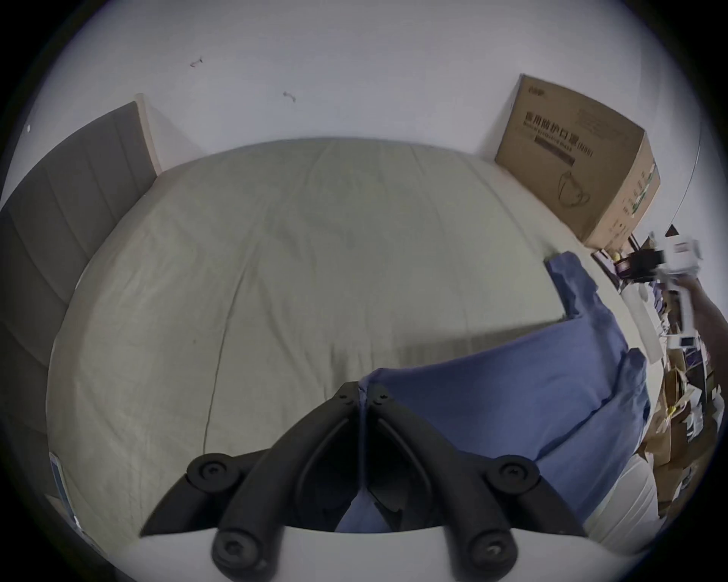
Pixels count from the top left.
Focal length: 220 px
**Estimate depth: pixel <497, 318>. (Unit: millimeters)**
241 millimeters

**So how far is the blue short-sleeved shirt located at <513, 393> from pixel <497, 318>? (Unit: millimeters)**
99 millimeters

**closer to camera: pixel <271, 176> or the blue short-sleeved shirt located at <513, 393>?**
The blue short-sleeved shirt located at <513, 393>

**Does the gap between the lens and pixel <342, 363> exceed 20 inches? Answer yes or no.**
No

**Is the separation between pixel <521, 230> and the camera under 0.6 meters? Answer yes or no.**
Yes

